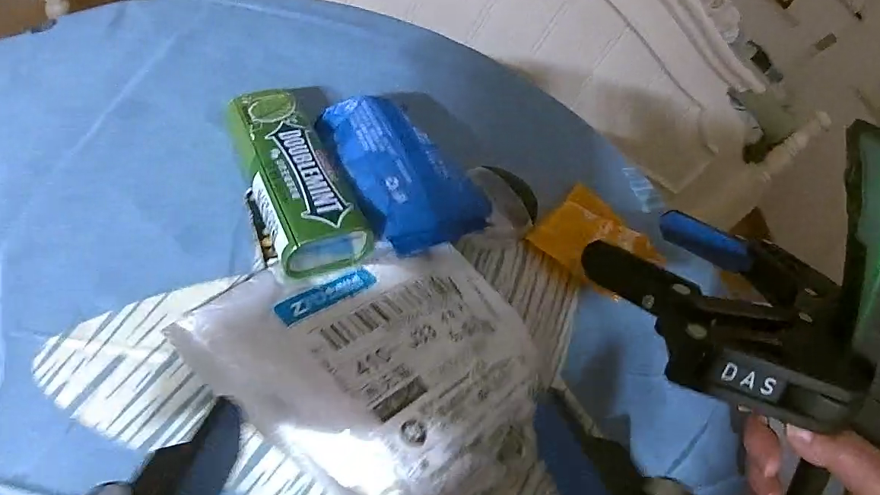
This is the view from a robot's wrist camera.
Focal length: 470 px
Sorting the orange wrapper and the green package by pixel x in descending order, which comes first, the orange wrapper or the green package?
the orange wrapper
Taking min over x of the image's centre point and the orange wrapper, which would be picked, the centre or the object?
the centre
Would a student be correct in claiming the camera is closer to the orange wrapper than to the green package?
no
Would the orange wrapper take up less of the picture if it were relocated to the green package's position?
no
